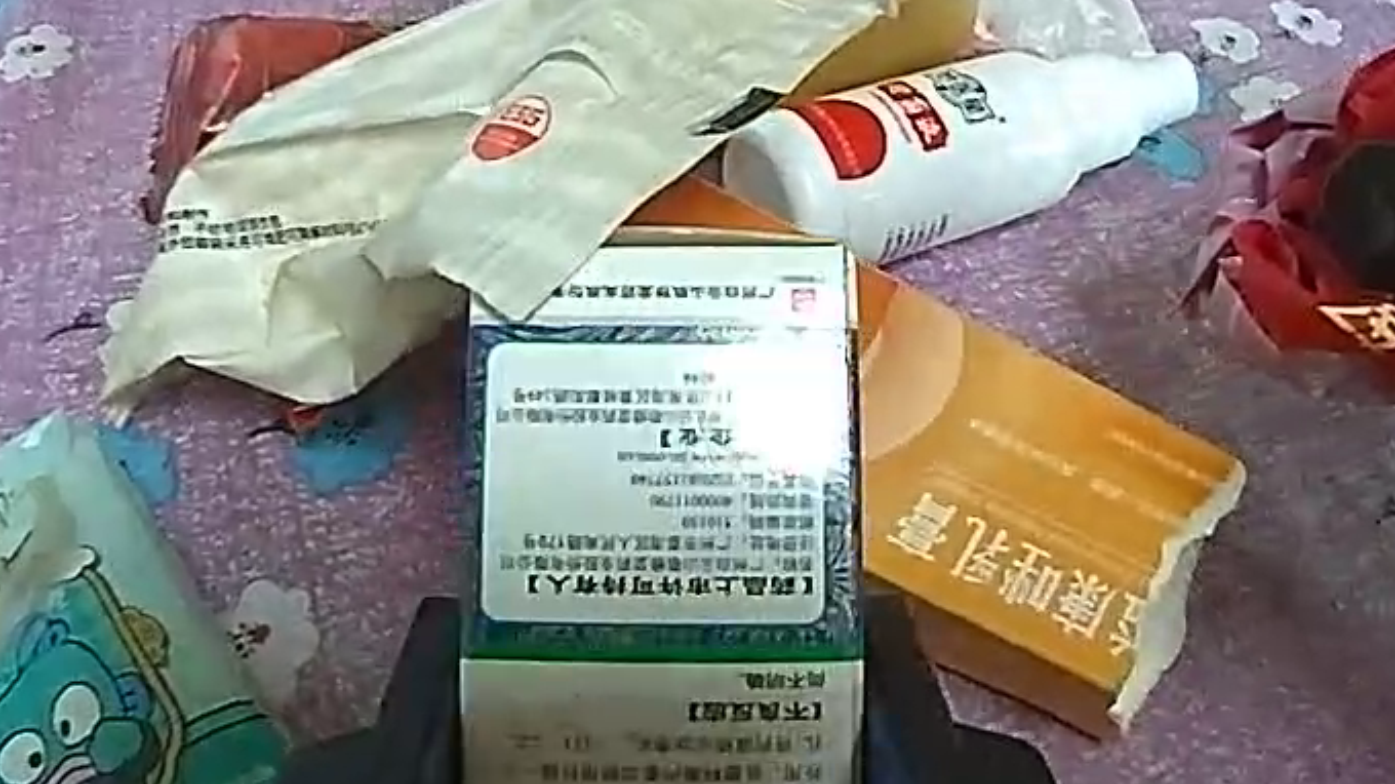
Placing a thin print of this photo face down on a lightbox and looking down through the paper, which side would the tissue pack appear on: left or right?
right
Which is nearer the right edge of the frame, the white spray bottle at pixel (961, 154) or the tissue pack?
the white spray bottle
